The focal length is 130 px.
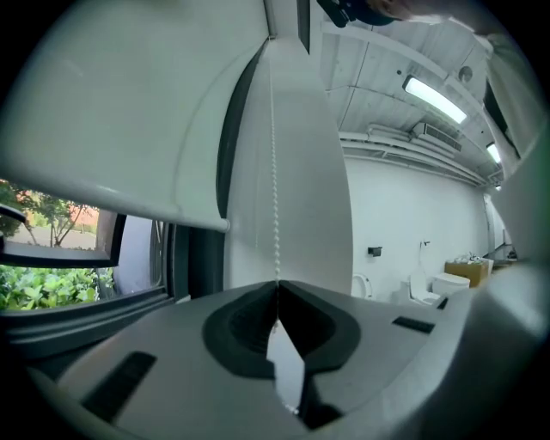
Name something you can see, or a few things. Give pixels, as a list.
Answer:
- bead chain (274, 173)

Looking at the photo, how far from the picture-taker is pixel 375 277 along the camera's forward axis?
4.933 feet

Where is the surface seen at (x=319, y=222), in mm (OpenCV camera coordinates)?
(74, 6, 213)

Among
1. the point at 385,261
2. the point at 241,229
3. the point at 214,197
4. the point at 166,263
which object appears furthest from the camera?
the point at 385,261

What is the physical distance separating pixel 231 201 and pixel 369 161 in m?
2.50

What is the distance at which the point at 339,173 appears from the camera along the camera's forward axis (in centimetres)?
22.2

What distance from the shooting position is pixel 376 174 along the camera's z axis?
1776 millimetres

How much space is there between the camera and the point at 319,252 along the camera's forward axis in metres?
0.20

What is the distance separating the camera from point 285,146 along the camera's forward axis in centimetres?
24.6

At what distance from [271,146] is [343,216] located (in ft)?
0.64

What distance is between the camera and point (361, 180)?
1785 mm

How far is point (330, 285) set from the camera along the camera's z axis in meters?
0.19

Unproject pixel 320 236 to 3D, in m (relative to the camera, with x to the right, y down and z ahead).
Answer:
(0.075, 0.030, 0.209)

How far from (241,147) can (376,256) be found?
2.12m

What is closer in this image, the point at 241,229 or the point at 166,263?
the point at 166,263

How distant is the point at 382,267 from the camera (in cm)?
151.3

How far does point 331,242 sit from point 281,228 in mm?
88

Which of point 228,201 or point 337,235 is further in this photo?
point 228,201
